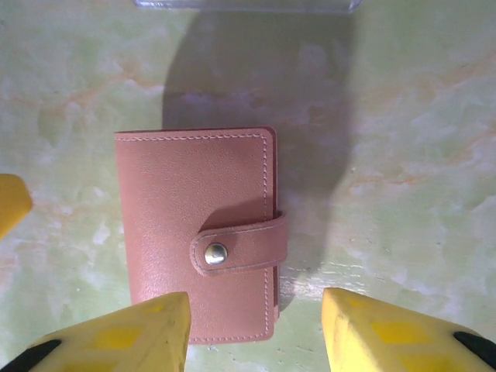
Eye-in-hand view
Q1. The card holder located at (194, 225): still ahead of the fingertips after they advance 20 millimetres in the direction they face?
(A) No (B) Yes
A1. (B) Yes

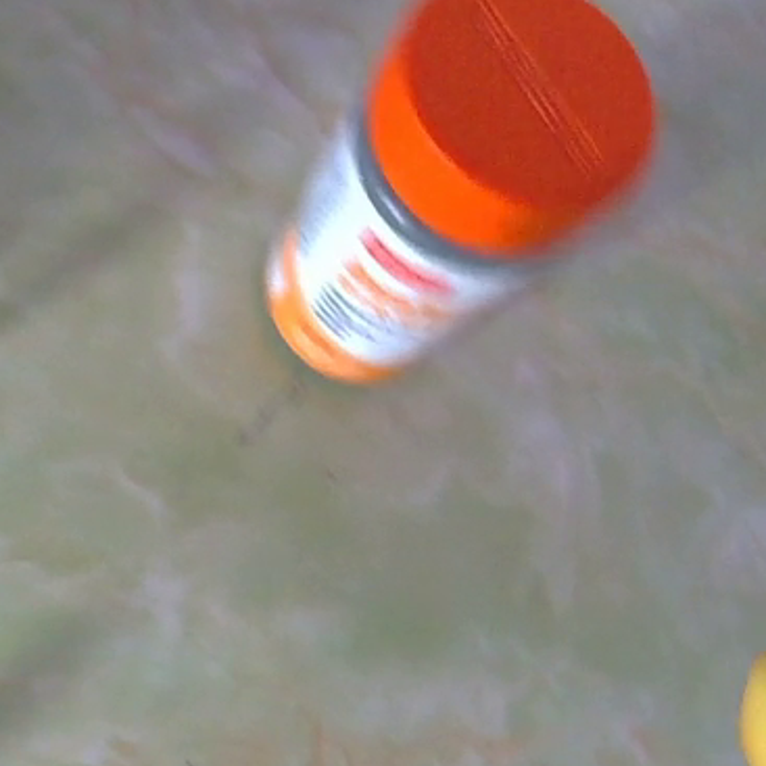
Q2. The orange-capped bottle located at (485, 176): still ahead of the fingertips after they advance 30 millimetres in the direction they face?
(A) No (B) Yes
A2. (B) Yes

